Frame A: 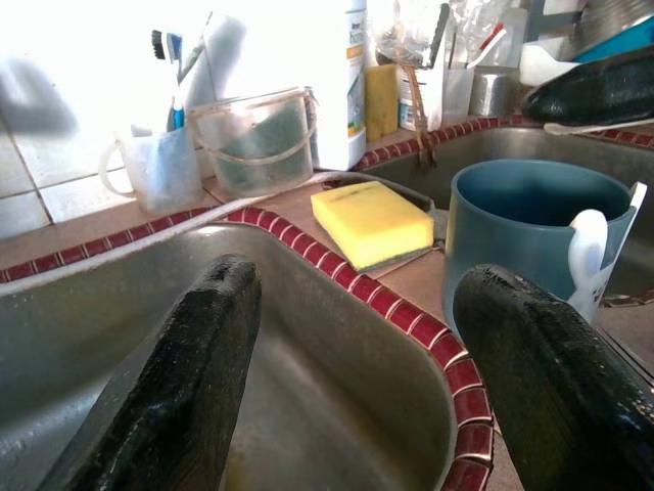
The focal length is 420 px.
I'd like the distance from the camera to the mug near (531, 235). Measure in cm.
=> 17.2 cm.
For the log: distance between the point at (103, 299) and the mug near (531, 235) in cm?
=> 35.6 cm.
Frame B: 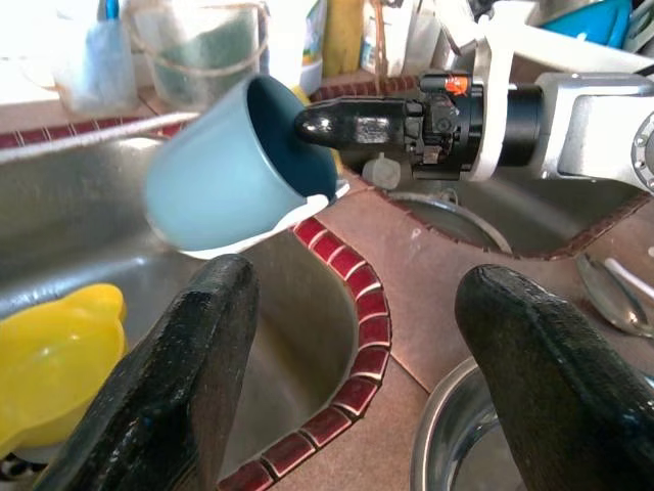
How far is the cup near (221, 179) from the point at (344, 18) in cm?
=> 39.8 cm.
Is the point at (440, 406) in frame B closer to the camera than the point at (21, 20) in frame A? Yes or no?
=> Yes.
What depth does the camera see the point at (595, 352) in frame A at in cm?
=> 6.4 cm.
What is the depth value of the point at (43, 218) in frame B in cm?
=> 36.1 cm.
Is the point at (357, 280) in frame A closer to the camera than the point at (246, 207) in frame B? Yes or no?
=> No.
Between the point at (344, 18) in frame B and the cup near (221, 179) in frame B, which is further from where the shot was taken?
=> The point at (344, 18) in frame B.
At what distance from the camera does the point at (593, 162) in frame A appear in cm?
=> 59.2 cm.
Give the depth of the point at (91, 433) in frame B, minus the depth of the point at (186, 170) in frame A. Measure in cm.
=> -34.5 cm.
